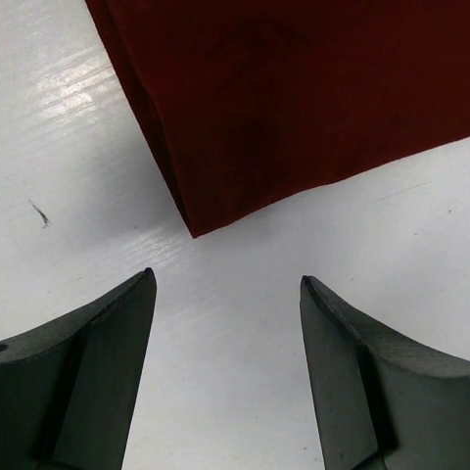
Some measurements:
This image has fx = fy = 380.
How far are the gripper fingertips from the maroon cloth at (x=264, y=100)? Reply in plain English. Looks like 8.1 cm.
